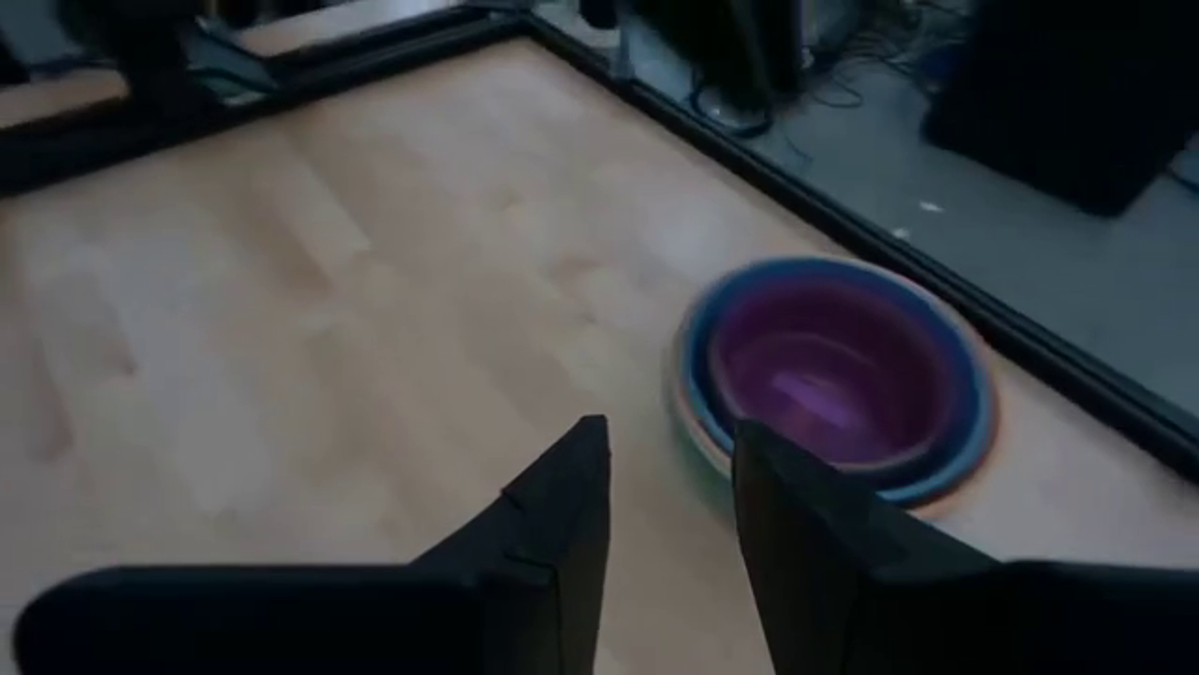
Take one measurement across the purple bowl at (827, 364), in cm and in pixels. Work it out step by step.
Real size ≈ 13.2 cm
Edges: (723, 316), (949, 425)
Size in pixels = √((949 − 723)² + (425 − 316)²) = 251 px
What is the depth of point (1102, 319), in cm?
152.5
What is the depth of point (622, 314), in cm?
44.9
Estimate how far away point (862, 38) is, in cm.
251.8
